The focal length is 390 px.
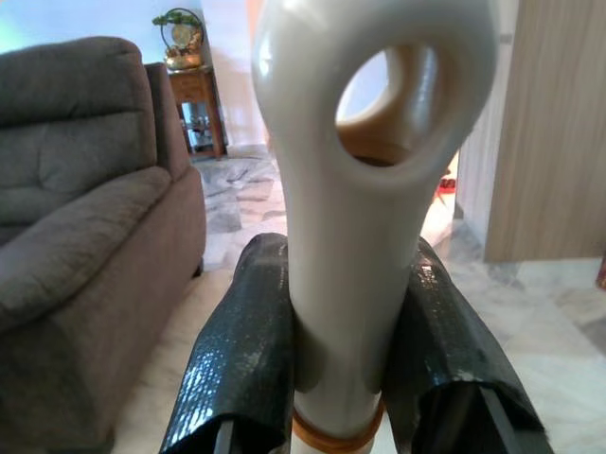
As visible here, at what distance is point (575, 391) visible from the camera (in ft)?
3.27

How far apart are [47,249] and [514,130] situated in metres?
1.40

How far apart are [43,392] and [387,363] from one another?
1032 mm

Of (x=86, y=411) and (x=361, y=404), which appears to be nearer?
(x=361, y=404)

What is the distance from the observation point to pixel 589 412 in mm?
937

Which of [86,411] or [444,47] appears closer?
[444,47]

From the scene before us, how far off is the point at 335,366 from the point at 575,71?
1484mm

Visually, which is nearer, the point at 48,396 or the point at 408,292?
the point at 408,292

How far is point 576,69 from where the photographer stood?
1195 mm

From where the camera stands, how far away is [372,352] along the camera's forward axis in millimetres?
69

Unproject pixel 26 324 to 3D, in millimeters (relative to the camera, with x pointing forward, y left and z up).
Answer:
(793, 577, -205)

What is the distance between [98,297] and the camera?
2.845ft

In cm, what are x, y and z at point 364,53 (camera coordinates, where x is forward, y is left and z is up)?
(6.3, -0.9, 2.8)

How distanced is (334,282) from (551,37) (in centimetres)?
143.9

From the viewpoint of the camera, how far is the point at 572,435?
2.907 ft

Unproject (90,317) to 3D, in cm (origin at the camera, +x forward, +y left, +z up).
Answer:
(84.7, 47.7, -20.3)

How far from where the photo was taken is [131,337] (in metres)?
0.98

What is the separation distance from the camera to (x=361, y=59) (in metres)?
0.06

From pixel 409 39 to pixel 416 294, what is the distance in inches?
1.77

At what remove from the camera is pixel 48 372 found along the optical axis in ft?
2.72

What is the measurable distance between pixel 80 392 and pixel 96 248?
32.0 cm
